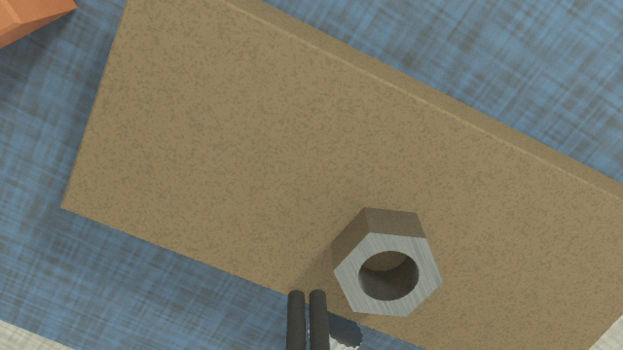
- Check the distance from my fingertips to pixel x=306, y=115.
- Roughly 6.2 centimetres.
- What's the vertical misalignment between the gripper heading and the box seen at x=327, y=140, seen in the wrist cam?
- Just 3.6 centimetres up.
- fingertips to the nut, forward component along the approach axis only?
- 3.5 centimetres from the fingertips.
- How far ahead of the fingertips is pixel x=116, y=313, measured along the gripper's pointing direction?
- I'd say 8.1 centimetres.
